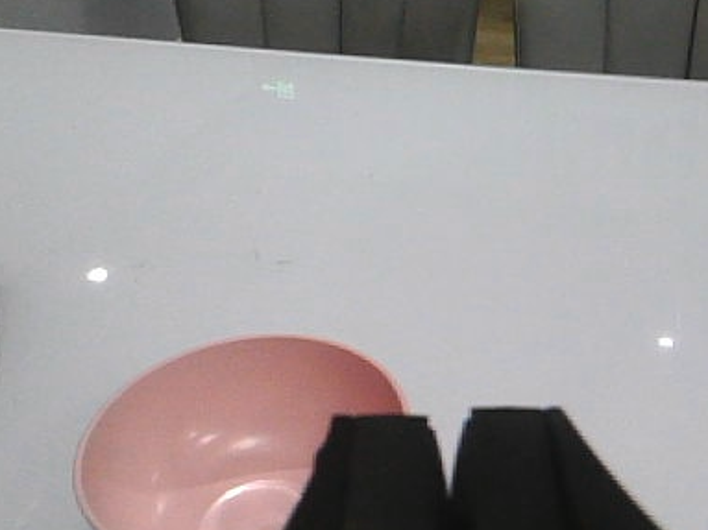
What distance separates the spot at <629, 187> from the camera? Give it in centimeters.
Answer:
Roughly 66.8 cm.
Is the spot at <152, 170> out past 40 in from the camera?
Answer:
No.
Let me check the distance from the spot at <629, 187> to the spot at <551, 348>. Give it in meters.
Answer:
Roughly 0.212 m.
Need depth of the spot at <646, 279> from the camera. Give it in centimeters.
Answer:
Roughly 56.4 cm.
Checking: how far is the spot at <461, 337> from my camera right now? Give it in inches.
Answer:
Roughly 20.6 in.
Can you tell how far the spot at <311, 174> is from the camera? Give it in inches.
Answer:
Roughly 28.0 in.
